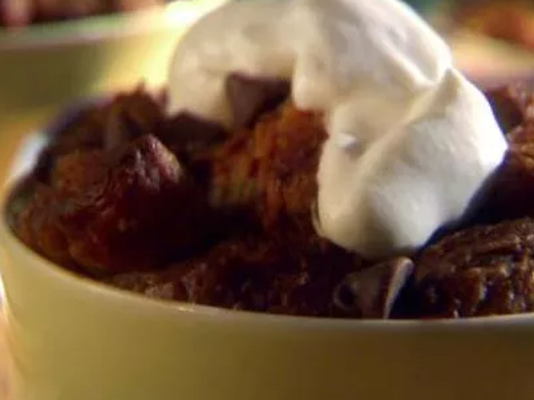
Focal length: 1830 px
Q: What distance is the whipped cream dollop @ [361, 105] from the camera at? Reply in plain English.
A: Close to 31.5 cm.
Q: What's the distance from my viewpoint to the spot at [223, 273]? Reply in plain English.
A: That's 28.8 cm.
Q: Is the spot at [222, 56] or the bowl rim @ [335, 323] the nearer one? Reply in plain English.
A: The bowl rim @ [335, 323] is the nearer one.
